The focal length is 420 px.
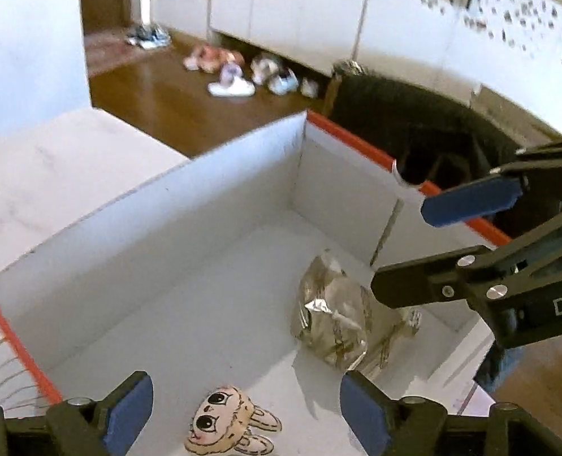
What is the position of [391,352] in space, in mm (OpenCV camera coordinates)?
(81, 89, 289)

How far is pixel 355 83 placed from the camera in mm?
623

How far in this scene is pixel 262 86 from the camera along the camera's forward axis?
224.2cm

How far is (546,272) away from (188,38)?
286.4 centimetres

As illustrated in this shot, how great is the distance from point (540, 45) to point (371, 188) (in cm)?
150.0

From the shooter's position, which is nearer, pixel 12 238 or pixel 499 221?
pixel 12 238

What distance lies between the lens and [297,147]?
349mm

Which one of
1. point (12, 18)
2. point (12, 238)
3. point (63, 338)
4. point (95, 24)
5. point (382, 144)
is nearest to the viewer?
point (63, 338)

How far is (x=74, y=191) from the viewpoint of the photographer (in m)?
0.385

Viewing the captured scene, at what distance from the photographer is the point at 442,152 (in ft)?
1.952

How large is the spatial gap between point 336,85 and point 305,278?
42.7 centimetres

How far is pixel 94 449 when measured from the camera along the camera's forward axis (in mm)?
69

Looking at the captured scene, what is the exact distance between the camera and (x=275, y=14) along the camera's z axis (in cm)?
204.6

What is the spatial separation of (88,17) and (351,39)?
1880 millimetres

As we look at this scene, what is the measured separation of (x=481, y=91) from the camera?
1482 mm

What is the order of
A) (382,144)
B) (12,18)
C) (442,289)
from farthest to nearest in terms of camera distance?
1. (12,18)
2. (382,144)
3. (442,289)

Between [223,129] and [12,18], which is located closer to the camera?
[12,18]

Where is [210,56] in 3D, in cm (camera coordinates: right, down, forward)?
(-40.1, -102.4, 233.4)

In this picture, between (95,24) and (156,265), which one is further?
(95,24)

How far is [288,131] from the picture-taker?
0.332 metres

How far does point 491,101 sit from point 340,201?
1.429 metres

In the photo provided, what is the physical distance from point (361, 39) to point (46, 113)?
1387 mm

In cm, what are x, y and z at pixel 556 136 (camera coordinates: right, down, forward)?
(106.4, -38.1, 135.1)
